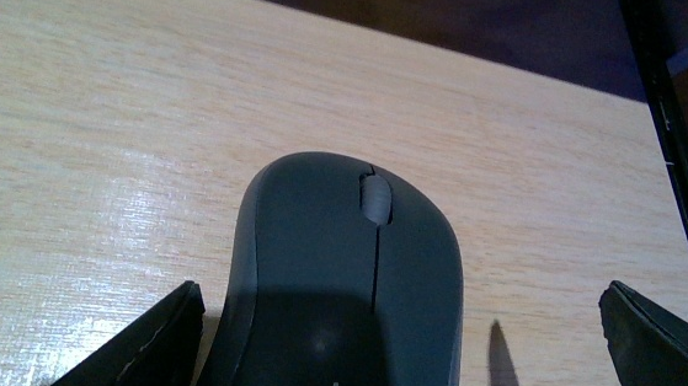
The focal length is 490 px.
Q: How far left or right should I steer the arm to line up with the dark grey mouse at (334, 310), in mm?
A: left by 12 mm
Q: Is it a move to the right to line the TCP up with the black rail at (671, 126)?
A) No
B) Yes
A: B)
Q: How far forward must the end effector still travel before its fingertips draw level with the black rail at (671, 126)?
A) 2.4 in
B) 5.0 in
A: B)
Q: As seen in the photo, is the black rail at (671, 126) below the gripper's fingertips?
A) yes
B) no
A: B)
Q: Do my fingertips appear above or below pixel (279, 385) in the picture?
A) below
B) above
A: B)
